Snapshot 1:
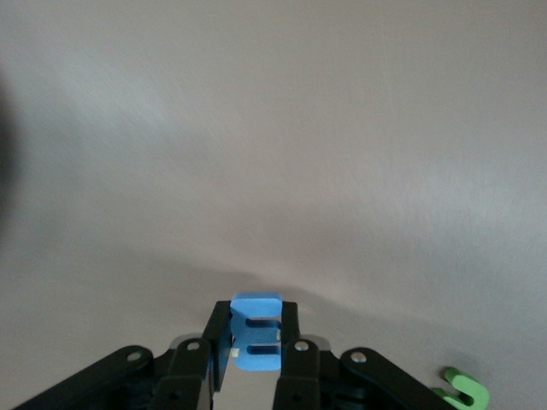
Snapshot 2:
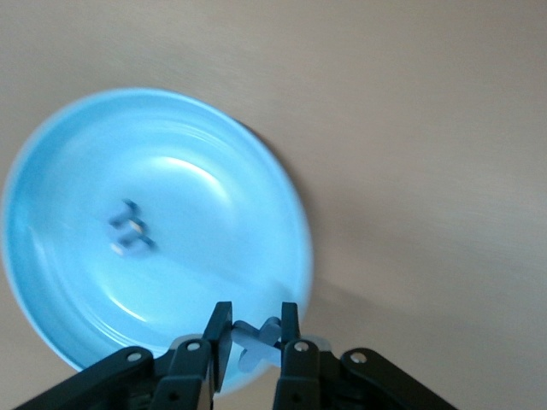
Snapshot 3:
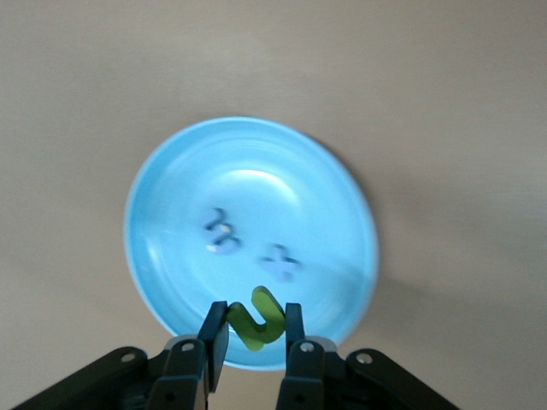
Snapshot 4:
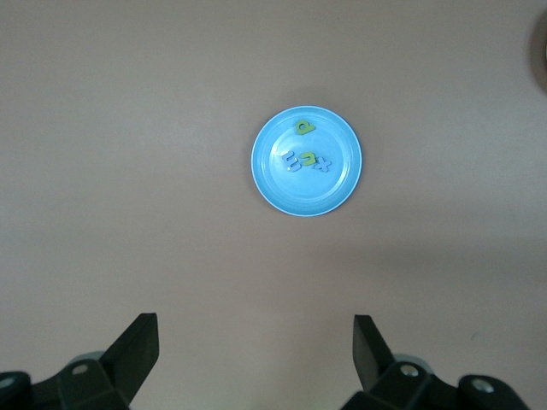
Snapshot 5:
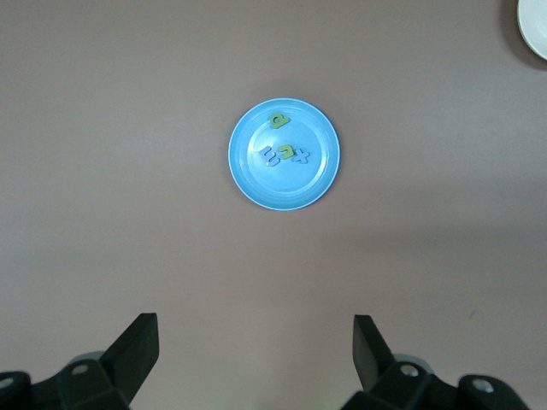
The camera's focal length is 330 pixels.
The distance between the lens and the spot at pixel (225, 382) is 27 inches.
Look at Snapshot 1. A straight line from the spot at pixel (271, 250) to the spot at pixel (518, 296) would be 6 inches long.
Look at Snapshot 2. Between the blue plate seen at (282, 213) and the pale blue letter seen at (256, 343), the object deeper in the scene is the blue plate.
